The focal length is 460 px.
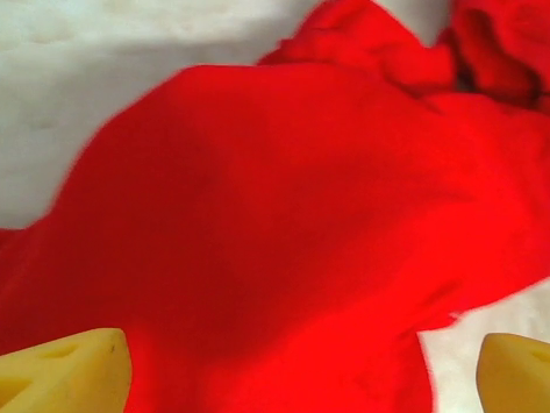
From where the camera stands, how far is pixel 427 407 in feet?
0.681

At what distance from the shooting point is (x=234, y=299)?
0.161 metres

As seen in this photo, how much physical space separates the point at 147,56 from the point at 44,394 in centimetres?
20.3

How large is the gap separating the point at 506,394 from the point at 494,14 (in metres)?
0.228

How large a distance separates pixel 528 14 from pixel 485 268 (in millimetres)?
154

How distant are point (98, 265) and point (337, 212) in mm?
89

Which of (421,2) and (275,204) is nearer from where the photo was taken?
(275,204)

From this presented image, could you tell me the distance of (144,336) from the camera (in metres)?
0.159

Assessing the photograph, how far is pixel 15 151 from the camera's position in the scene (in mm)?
212

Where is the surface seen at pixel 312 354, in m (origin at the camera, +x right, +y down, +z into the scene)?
(0.013, 0.052, 0.164)

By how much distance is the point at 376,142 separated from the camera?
191mm

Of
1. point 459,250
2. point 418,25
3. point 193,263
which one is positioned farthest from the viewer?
point 418,25

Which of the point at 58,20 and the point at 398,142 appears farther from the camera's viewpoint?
the point at 58,20

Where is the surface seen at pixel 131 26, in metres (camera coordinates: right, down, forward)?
(-0.075, -0.095, 0.240)

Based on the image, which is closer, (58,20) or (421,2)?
(58,20)

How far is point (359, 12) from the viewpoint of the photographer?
23.6cm

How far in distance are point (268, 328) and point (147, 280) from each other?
45 mm

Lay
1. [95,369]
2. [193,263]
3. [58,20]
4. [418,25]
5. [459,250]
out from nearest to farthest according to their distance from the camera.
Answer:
1. [95,369]
2. [193,263]
3. [459,250]
4. [58,20]
5. [418,25]

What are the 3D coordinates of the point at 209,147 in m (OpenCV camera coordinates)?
(-0.025, -0.023, 0.177)

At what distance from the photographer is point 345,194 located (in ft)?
0.587

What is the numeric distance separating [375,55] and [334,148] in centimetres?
7.8

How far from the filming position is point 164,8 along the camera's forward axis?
24.8 centimetres

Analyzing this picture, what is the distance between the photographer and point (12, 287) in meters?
0.167
